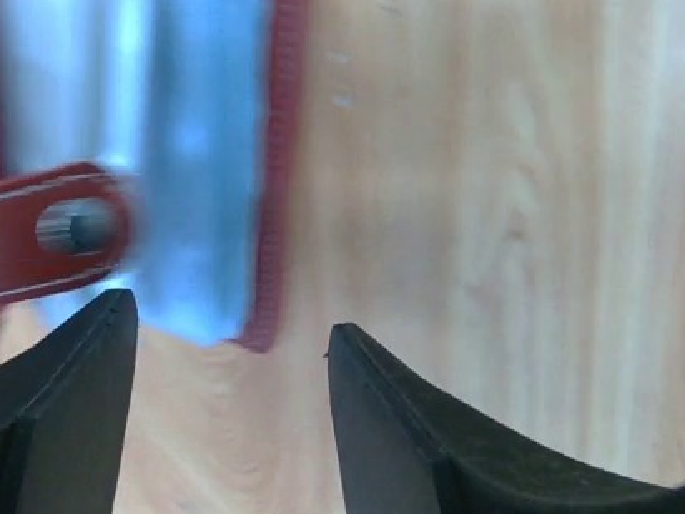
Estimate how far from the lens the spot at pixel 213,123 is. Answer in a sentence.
It's 157 mm away.
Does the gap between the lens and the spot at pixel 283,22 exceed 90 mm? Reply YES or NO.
YES
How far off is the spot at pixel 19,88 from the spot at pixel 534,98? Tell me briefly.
Straight line: 108 mm.
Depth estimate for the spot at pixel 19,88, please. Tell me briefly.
Looks like 146 mm.
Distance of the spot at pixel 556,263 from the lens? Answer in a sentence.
It's 168 mm away.
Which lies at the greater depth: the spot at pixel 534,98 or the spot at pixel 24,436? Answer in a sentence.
It's the spot at pixel 534,98.
